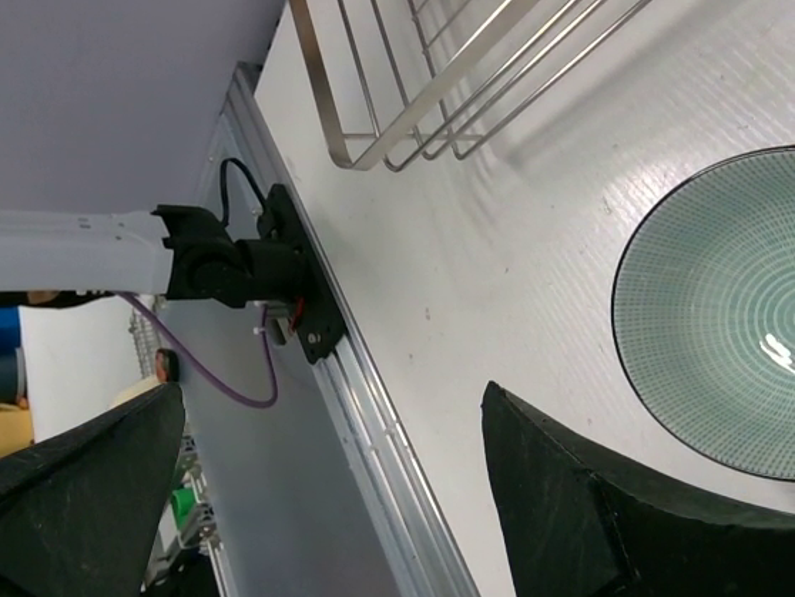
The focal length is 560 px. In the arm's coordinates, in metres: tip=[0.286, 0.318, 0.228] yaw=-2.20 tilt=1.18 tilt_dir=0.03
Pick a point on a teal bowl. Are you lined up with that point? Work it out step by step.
Teal bowl: at (704, 281)
Spot straight below the gripper: (637, 362)
Gap right in the image ≈ 0.017 m
Gap up in the image ≈ 0.032 m
Image right, in the arm's axes = (cos(yaw), sin(yaw)) = (cos(-2.20), sin(-2.20)) = (-0.589, -0.808)
Image up, in the arm's axes = (-sin(yaw), cos(yaw)) = (0.808, -0.589)
Move = gap right * image right + gap up * image up = 0.017 * (-0.589, -0.808) + 0.032 * (0.808, -0.589) = (0.016, -0.033) m
New position = tip + move = (0.286, 0.318) + (0.016, -0.033) = (0.302, 0.285) m
Length of the move = sqrt(0.016^2 + (-0.033)^2) = 0.037 m
Lined up (within 0.02 m)? 0.037 >= 0.02, so no
